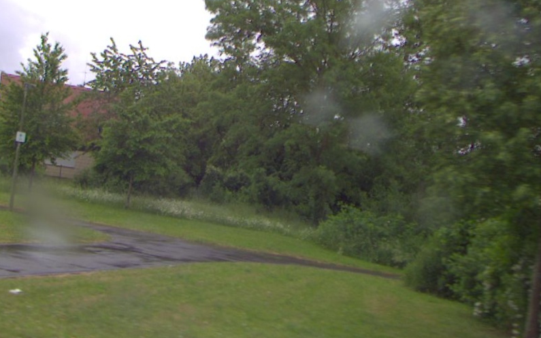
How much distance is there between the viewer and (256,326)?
8.22 metres

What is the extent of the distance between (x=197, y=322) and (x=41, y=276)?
324 cm

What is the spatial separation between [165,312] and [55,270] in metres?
3.41

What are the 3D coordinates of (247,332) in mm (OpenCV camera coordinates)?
(-280, 1810, 7712)

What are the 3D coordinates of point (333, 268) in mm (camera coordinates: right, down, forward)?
(1827, 2899, 20707)

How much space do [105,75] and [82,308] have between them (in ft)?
137

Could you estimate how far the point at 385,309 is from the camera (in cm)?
1201

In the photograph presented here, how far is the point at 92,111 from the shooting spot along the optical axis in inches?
2003

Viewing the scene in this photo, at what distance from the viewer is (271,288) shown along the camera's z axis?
12.3 meters

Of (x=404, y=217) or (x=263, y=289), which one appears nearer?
(x=263, y=289)

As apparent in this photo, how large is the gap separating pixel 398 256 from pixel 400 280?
424 cm

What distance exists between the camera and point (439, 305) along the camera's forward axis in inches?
579

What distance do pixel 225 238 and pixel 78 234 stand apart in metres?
8.29

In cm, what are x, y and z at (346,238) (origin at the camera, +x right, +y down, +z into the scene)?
(287, 263, 2693)

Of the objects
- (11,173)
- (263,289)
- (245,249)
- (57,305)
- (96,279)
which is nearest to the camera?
(57,305)

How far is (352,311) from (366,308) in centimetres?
81

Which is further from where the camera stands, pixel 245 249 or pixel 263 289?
pixel 245 249

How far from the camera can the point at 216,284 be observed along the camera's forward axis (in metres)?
11.8

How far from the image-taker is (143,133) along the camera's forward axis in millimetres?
30450

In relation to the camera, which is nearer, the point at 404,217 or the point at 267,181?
the point at 404,217

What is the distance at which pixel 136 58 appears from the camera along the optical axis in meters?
47.5

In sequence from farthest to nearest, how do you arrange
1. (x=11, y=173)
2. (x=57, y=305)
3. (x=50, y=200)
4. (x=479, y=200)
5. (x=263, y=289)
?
(x=11, y=173)
(x=50, y=200)
(x=263, y=289)
(x=479, y=200)
(x=57, y=305)

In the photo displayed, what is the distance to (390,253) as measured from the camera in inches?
960
